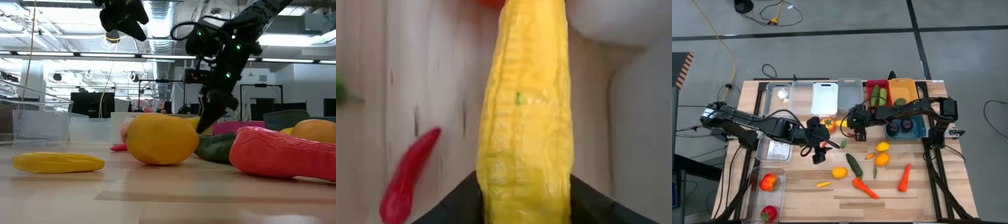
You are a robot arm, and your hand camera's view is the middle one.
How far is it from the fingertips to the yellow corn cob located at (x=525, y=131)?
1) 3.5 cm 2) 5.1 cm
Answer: 1)
